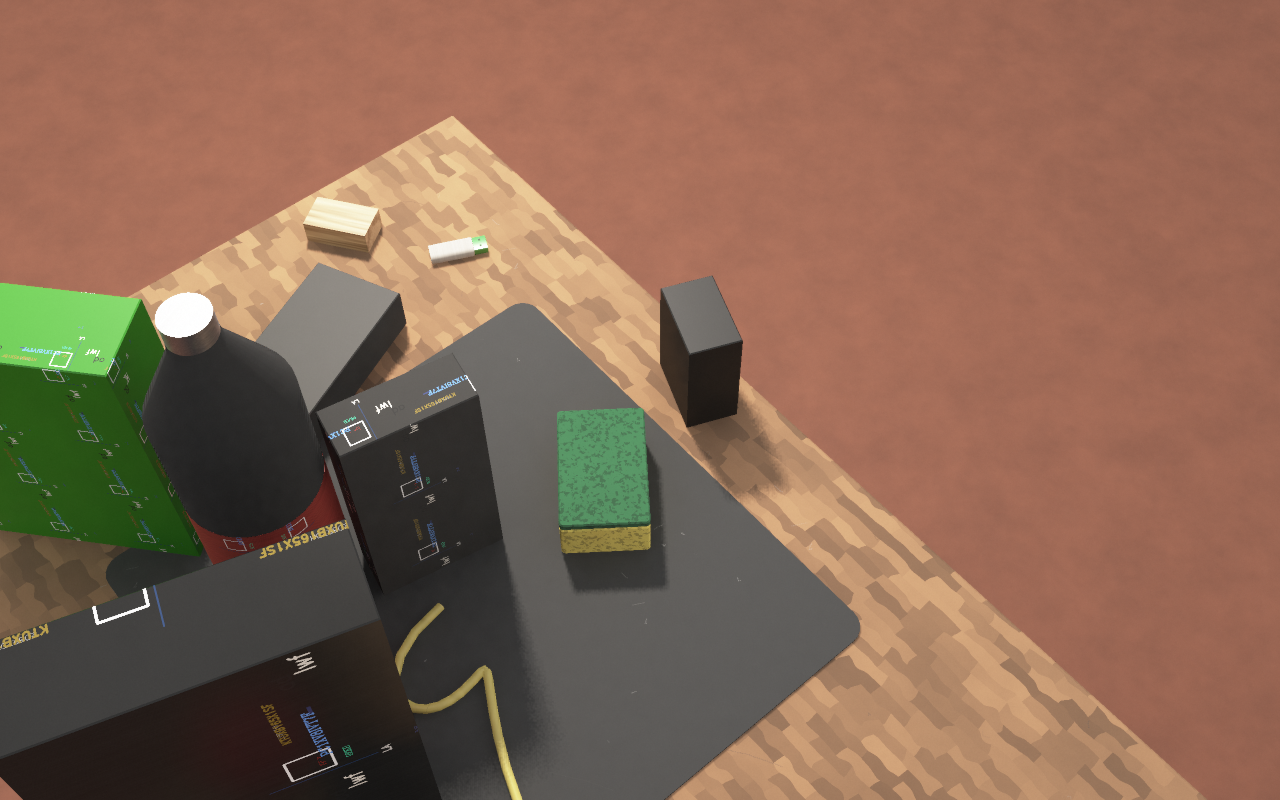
Find which of the plug near (458, 249) and the box near (414, 471) lies farther from the camera.
plug
Point (343, 206) nearer to the lens than the bottle near (234, 435)? Write 1 for yes and 0 for no.
0
Please determine whether point (451, 380) is closer to the camera than point (489, 50). Write 1 for yes and 0 for no.
1
